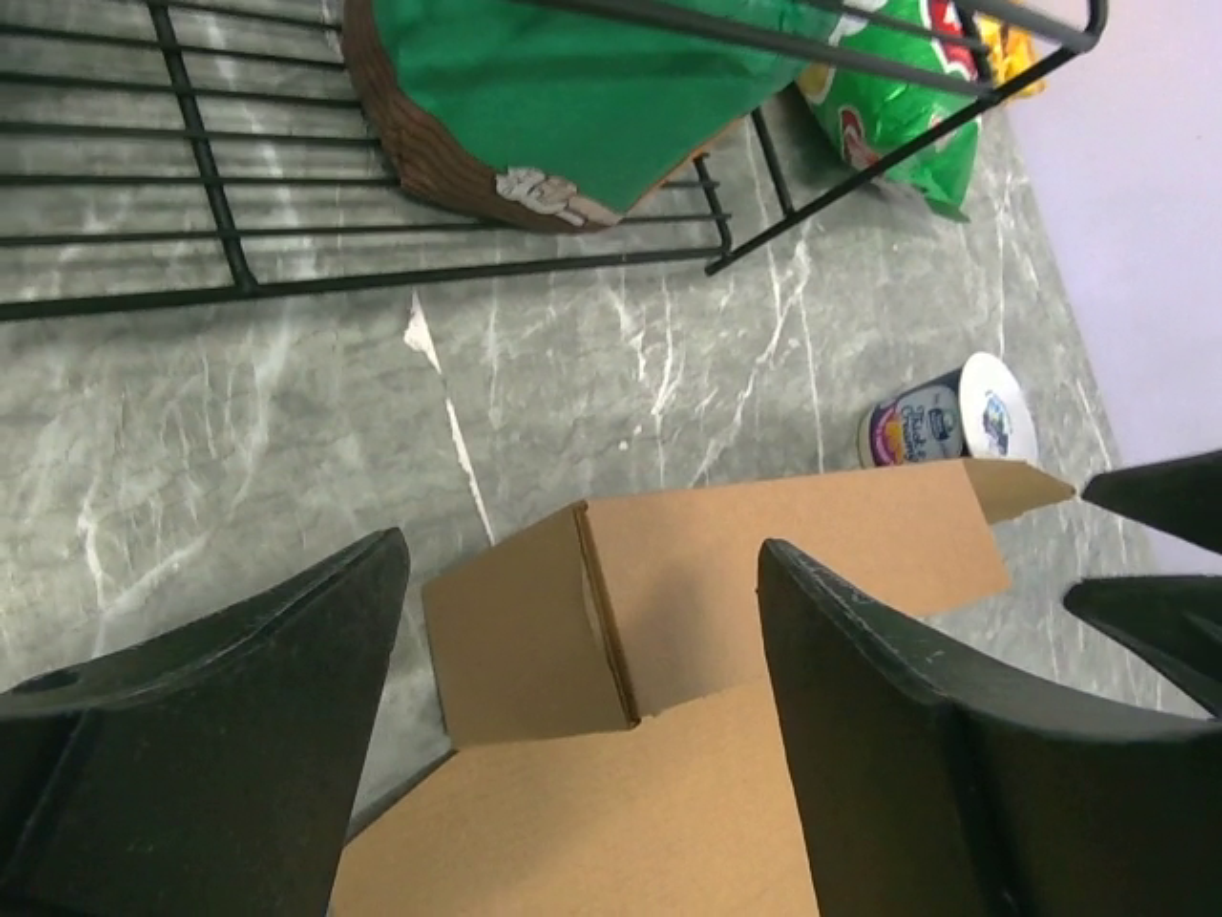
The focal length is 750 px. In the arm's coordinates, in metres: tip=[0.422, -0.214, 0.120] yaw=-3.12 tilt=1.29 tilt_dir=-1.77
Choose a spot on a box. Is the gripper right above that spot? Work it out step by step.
Box: at (617, 782)
Spot straight below the gripper: (388, 607)
Error right in the image ~ 0.091 m
Error up in the image ~ -0.053 m
Image right, in the arm's axes = (cos(yaw), sin(yaw)) = (cos(-3.12), sin(-3.12)) = (-1.000, -0.022)
Image up, in the arm's axes = (-sin(yaw), cos(yaw)) = (0.022, -1.000)
Move = error right * image right + error up * image up = 0.091 * (-1.000, -0.022) + (-0.053) * (0.022, -1.000) = (-0.092, 0.051) m
Target = tip + move = (0.422, -0.214) + (-0.092, 0.051) = (0.330, -0.163) m
Length of the move = sqrt((-0.092)**2 + 0.051**2) = 0.105 m
Lined up (within 0.02 m)? 0.105 >= 0.02, so no
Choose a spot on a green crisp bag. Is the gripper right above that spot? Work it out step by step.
Green crisp bag: at (871, 115)
Spot straight below the gripper: (388, 607)
Error right in the image ~ 0.177 m
Error up in the image ~ 0.235 m
Image right, in the arm's axes = (cos(yaw), sin(yaw)) = (cos(-3.12), sin(-3.12)) = (-1.000, -0.022)
Image up, in the arm's axes = (-sin(yaw), cos(yaw)) = (0.022, -1.000)
Move = error right * image right + error up * image up = 0.177 * (-1.000, -0.022) + 0.235 * (0.022, -1.000) = (-0.172, -0.239) m
Target = tip + move = (0.422, -0.214) + (-0.172, -0.239) = (0.250, -0.453) m
Length of the move = sqrt((-0.172)**2 + (-0.239)**2) = 0.294 m
Lined up (within 0.02 m)? 0.294 >= 0.02, so no
